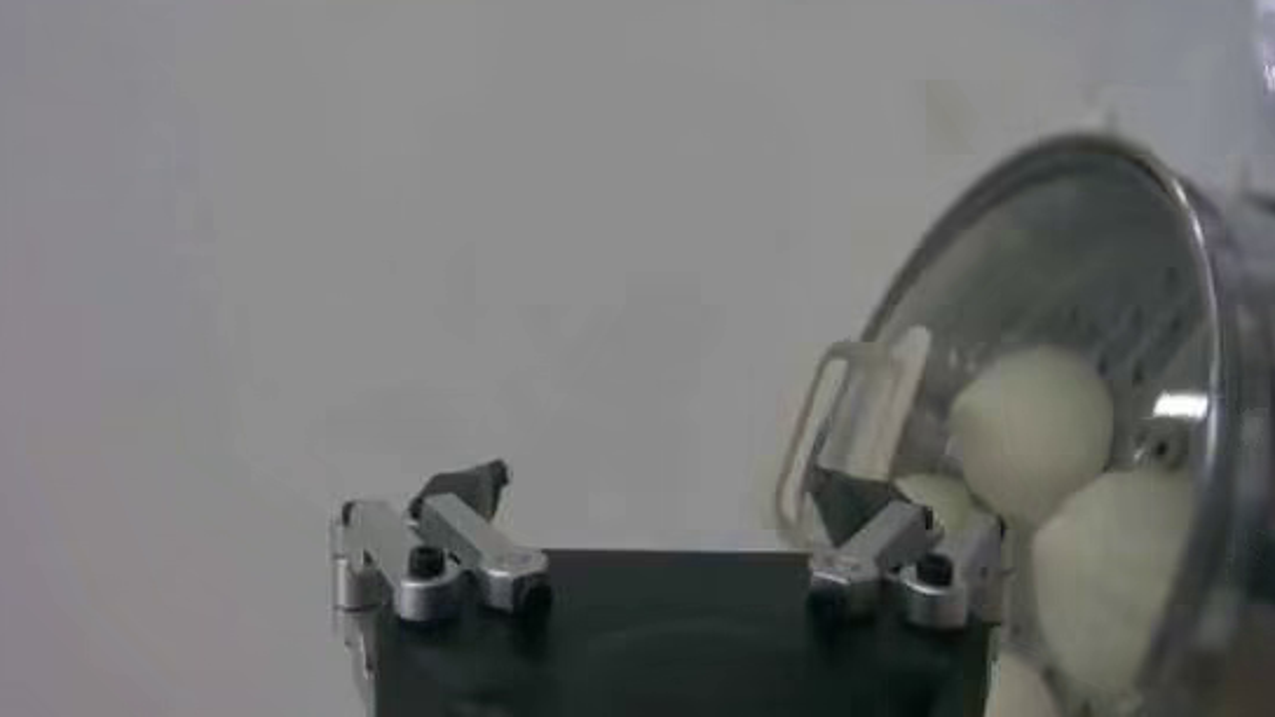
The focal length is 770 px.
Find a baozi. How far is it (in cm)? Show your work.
Pixel: (1032, 425)
Endpoints: (968, 484), (1095, 376)
Span in pixels = sqrt((1095 - 968)^2 + (484 - 376)^2) = 167 px
True span ≈ 8.0 cm
Distance from the camera = focal length * true span / span in pixels = 770 * 8.0 / 167 = 36.9 cm
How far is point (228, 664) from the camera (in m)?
0.56
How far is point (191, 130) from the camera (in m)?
0.63
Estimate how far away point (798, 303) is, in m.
0.65
